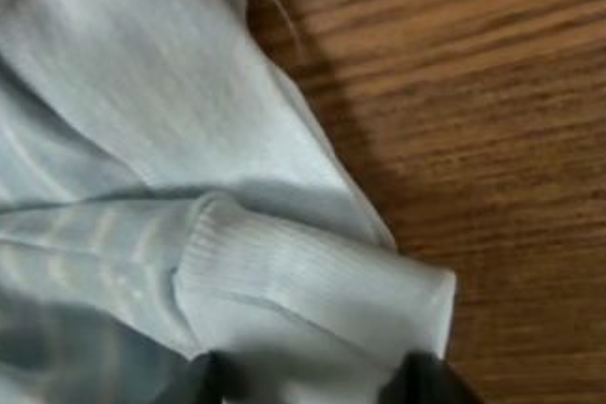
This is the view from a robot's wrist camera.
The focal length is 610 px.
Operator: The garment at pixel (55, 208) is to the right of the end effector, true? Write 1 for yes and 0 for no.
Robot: 0
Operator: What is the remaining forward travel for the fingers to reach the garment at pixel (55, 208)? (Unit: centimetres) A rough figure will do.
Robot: 2
